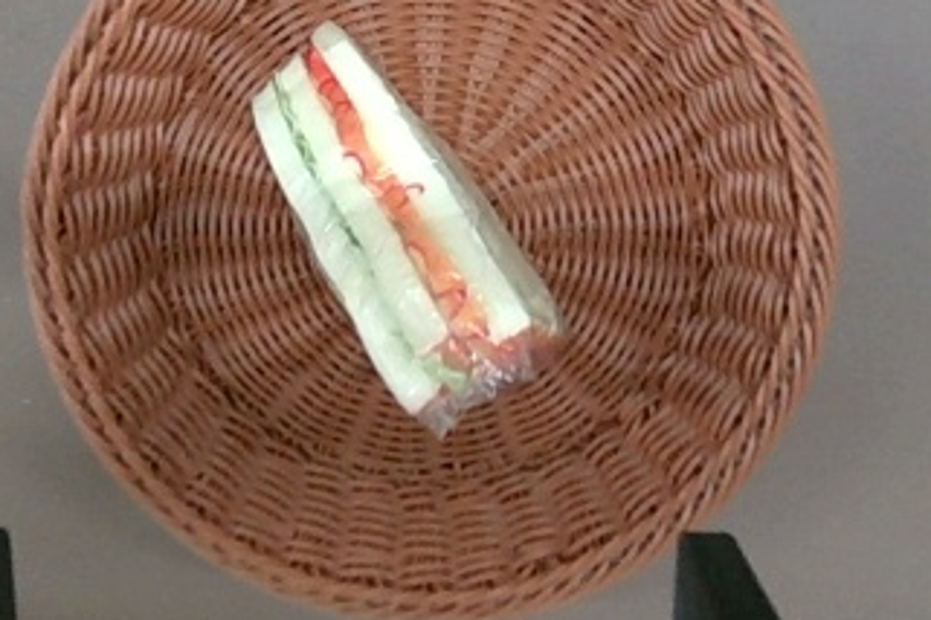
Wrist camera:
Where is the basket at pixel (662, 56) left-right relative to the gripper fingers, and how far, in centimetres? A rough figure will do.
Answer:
I'd say 10 centimetres right.
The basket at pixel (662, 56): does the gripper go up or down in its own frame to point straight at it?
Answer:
It's up.
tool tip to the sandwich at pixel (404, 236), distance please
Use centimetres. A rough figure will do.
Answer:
I estimate 19 centimetres.
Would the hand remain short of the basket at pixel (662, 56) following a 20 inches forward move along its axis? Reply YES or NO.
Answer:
NO.
